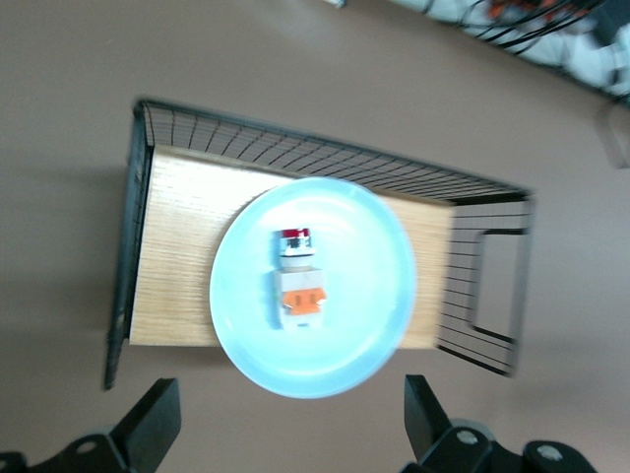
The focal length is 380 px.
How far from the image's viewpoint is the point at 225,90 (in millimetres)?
463

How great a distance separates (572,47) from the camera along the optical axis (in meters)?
0.650

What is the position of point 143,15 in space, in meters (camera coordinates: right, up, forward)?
(-0.195, 0.252, 0.422)

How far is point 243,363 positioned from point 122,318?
9.7cm

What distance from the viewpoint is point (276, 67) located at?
0.486 metres

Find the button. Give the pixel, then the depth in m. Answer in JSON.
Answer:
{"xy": [296, 281], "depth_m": 0.309}

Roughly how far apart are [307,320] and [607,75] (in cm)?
76.0

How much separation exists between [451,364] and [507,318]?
0.141 metres

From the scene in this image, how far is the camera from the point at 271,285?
0.324 metres

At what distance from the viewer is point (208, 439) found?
1.559 feet

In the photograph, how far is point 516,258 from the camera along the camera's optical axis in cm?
67.7

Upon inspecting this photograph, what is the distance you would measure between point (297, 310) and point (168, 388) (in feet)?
0.582

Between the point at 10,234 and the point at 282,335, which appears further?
the point at 10,234

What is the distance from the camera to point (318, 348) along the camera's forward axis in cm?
34.5

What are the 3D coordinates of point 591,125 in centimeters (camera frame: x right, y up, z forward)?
(53.6, 22.6, 74.2)

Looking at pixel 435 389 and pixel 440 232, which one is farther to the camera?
pixel 435 389

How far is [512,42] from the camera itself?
62.6 cm

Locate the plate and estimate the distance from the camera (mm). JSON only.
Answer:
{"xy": [365, 287], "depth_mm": 362}

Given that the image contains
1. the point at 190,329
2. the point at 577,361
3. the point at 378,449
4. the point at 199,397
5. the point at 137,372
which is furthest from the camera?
the point at 577,361
